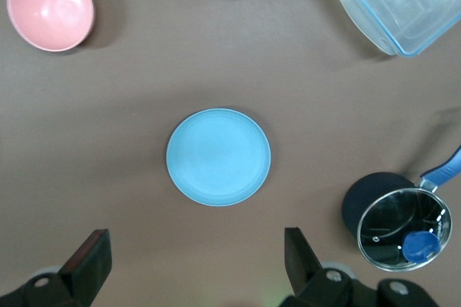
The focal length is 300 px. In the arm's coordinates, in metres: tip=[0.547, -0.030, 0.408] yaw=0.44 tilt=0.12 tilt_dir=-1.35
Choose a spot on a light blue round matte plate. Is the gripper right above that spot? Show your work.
Light blue round matte plate: pixel (219, 150)
Spot straight below the gripper: (215, 105)
Offset right in the image ~ 0.005 m
Offset up in the image ~ -0.090 m
Image right, in the arm's axes = (cos(yaw), sin(yaw)) = (cos(0.44), sin(0.44)) = (0.905, 0.426)
Image up, in the arm's axes = (-sin(yaw), cos(yaw)) = (-0.426, 0.905)
Move = offset right * image right + offset up * image up = 0.005 * (0.905, 0.426) + (-0.090) * (-0.426, 0.905) = (0.043, -0.079) m
New position = tip + move = (0.547, -0.030) + (0.043, -0.079) = (0.590, -0.109) m
Length of the move = sqrt(0.043**2 + (-0.079)**2) = 0.090 m
Lined up (within 0.02 m)? 0.090 >= 0.02, so no
